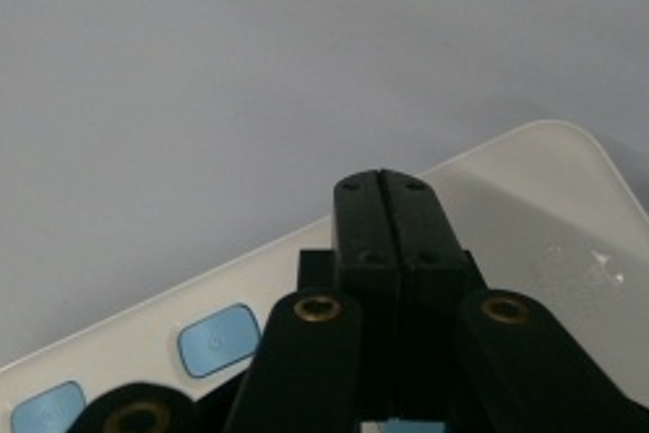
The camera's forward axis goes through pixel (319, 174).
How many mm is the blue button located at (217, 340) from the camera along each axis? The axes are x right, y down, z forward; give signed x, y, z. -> -22, 36, 123
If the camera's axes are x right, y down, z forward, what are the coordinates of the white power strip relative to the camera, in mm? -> 49, 11, 118
